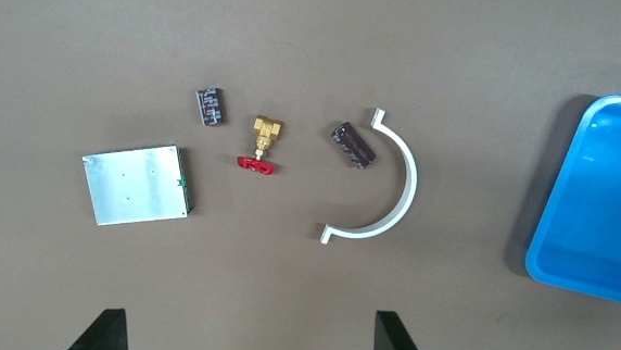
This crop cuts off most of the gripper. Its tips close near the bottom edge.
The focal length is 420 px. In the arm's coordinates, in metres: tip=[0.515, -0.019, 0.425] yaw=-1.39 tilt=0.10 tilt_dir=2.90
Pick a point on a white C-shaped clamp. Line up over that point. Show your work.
White C-shaped clamp: at (395, 214)
Spot straight below the gripper: (282, 164)
Error right in the picture: about 0.154 m
Error up in the picture: about -0.069 m
Picture right, in the arm's axes = (cos(yaw), sin(yaw)) = (cos(-1.39), sin(-1.39)) = (0.180, -0.984)
Picture up, in the arm's axes = (-sin(yaw), cos(yaw)) = (0.984, 0.180)
Move = error right * picture right + error up * picture up = 0.154 * (0.180, -0.984) + (-0.069) * (0.984, 0.180) = (-0.040, -0.164) m
Target = tip + move = (0.515, -0.019) + (-0.040, -0.164) = (0.475, -0.183) m
Length of the move = sqrt((-0.040)^2 + (-0.164)^2) = 0.169 m
Lined up before the move (within 0.02 m)? 0.169 >= 0.02, so no
